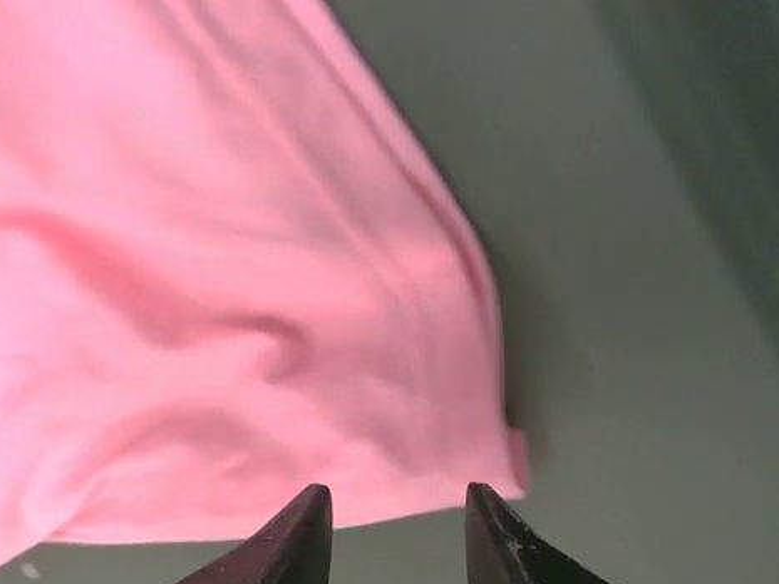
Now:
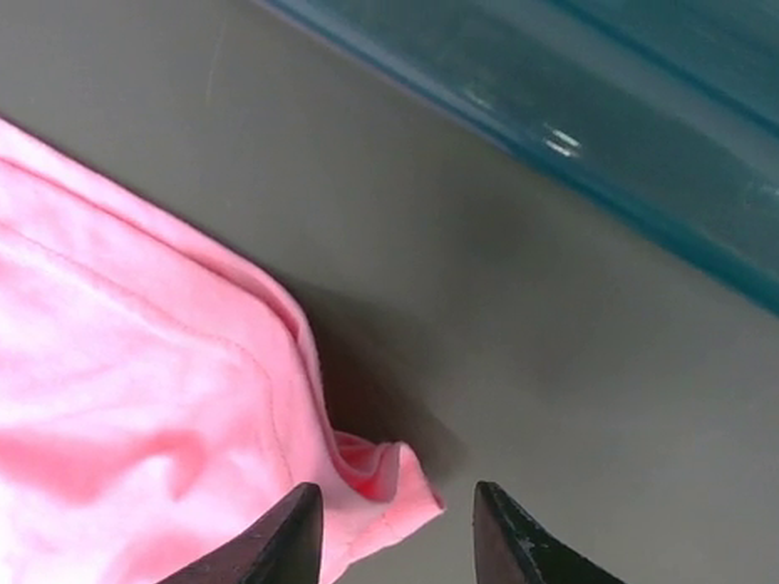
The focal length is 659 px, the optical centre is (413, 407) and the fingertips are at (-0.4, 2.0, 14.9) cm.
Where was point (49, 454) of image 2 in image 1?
[128, 276]
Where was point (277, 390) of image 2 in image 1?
[436, 340]
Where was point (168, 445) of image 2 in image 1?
[278, 330]
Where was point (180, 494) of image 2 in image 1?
[272, 379]
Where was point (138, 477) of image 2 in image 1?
[234, 345]
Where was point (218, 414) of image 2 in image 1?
[354, 327]
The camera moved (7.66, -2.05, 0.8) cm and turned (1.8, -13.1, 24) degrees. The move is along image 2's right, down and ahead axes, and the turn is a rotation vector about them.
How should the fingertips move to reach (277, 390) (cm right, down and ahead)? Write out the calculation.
Match in image 1: (436, 340)
Lens distortion: small
Corrected for the turn = (436, 340) rotated by (-1.8, 13.1, -24) degrees = (560, 323)
Parallax in x = 560 - 277 = 283 px
Pixels from centre = 560 - 413 = 147 px
Depth = (focal length * move right - pixels from centre * move ahead) / parallax = (659 * 7.66 - 147 * 0.8) / 283 = (5047.94 - 117.6) / 283 = 4930.34 / 283 = 17.4 cm
Right of the camera = (x - centre x) * depth / focal length = (277 - 413) * 17.4 / 659 = -3.6 cm
Down from the camera = (y - centre y) * depth / focal length = (390 - 407) * 17.4 / 659 = -0.4 cm
Offset = (right, down, depth) - fingertips = (-3.6, -0.4, 17.4) - (-0.4, 2.0, 14.9) = (-3.2, -2.4, 2.5) cm
Between the fingers? no
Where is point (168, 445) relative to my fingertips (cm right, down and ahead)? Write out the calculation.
Match in image 1: (278, 330)
Lens distortion: small
Corrected for the turn = (278, 330) rotated by (-1.8, 13.1, -24) degrees = (412, 381)
Parallax in x = 412 - 168 = 244 px
Pixels from centre = 412 - 413 = -1 px
Depth = (focal length * move right - pixels from centre * move ahead) / parallax = (659 * 7.66 - (-1) * 0.8) / 244 = (5047.94 - (-0.8)) / 244 = 5048.74 / 244 = 20.7 cm
Right of the camera = (x - centre x) * depth / focal length = (168 - 413) * 20.7 / 659 = -7.7 cm
Down from the camera = (y - centre y) * depth / focal length = (445 - 407) * 20.7 / 659 = 1.2 cm
Offset = (right, down, depth) - fingertips = (-7.7, 1.2, 20.7) - (-0.4, 2.0, 14.9) = (-7.3, -0.8, 5.8) cm
Between the fingers? no
